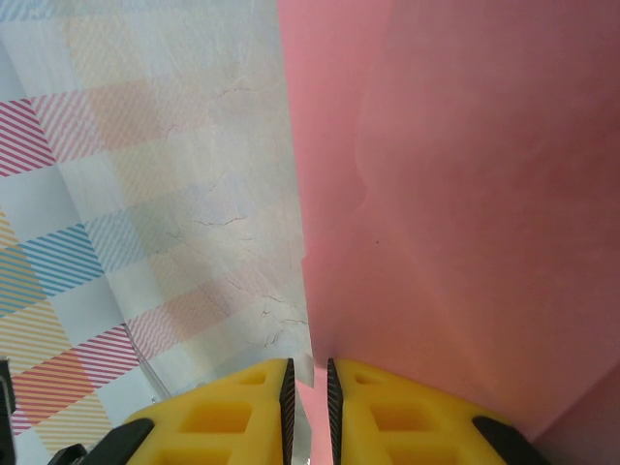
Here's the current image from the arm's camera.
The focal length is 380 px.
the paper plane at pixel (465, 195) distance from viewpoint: 5.3 centimeters
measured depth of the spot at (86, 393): 58.1 centimeters
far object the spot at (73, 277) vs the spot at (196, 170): the spot at (73, 277)
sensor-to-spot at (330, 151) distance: 7.1 centimeters
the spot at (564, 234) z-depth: 4.5 centimeters
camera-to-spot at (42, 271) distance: 51.5 centimeters
